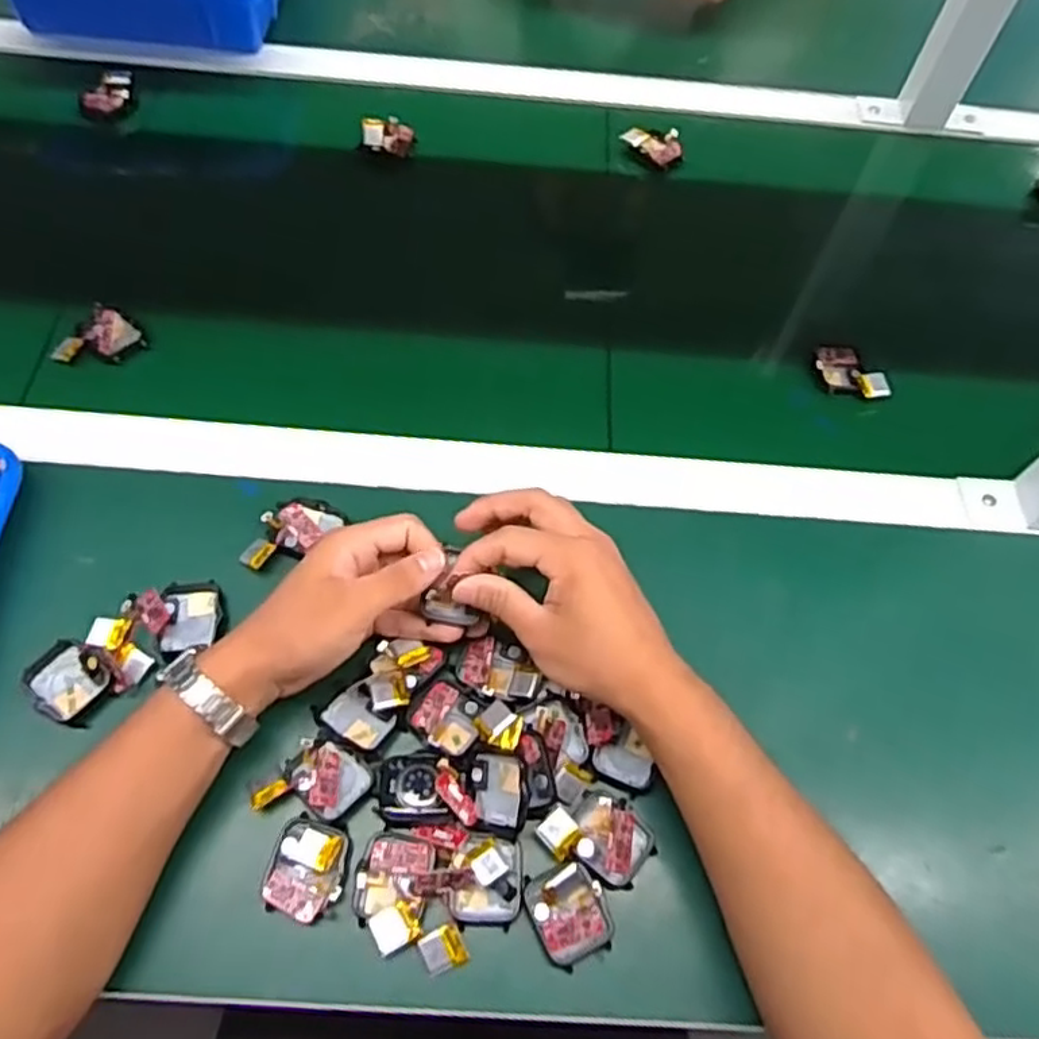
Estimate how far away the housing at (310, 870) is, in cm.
42.4
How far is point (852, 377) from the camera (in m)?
0.60
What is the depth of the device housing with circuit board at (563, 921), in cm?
41.8
